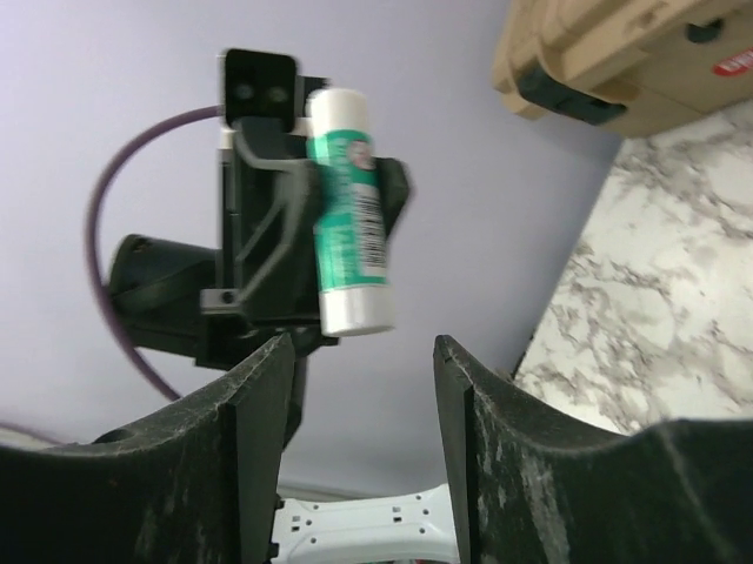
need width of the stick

The real-world width of the stick is close to 1.7 cm.

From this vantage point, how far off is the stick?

The stick appears at a camera distance of 12.9 cm.

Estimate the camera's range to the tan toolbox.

Seen from the camera, the tan toolbox lies at a depth of 38.3 cm.

